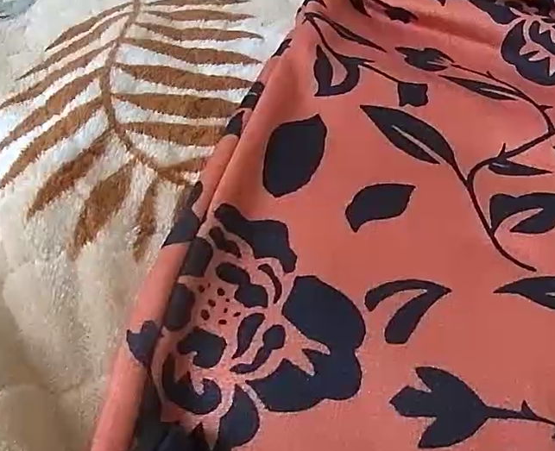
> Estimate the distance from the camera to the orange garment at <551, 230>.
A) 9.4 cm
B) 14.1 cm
B) 14.1 cm
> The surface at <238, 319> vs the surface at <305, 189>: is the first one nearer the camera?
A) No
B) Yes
B) Yes
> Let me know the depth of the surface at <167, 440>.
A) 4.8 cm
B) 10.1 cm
B) 10.1 cm
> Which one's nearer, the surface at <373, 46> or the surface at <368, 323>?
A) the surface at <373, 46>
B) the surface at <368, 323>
B) the surface at <368, 323>
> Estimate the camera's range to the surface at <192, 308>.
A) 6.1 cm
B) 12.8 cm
B) 12.8 cm
